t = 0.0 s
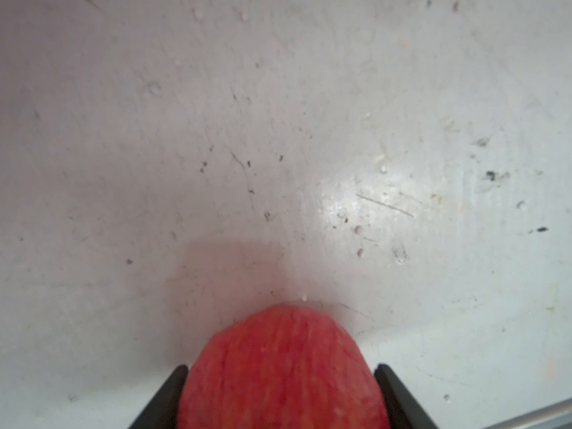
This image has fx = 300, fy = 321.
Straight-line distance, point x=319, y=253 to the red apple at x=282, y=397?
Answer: 4.3 cm
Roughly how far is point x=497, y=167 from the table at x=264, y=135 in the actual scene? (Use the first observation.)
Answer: 7.6 cm
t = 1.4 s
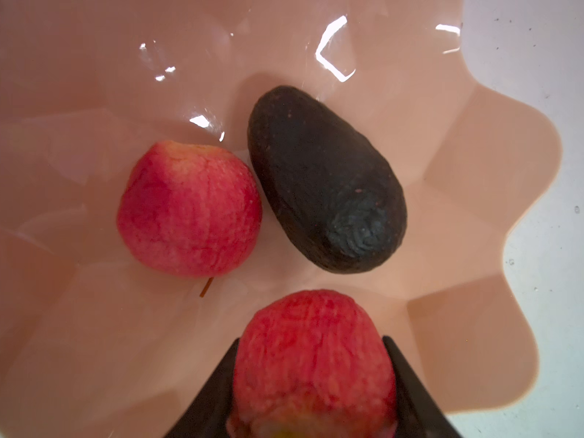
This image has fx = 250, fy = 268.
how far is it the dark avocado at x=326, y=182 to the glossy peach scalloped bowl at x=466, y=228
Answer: 8.6 cm
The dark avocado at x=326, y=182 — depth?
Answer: 9.8 cm
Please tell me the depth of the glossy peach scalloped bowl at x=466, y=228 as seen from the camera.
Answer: 12.6 cm
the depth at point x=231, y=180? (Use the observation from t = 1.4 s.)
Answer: 9.7 cm
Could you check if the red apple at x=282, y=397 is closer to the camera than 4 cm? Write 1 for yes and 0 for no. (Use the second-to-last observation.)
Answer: 0
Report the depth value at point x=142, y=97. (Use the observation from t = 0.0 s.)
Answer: 7.6 cm
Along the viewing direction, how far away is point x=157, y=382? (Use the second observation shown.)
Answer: 11.8 cm
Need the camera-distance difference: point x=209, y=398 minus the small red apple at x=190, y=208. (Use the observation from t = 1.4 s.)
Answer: -2.0 cm
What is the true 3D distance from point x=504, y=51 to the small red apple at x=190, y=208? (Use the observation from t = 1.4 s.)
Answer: 24.8 cm
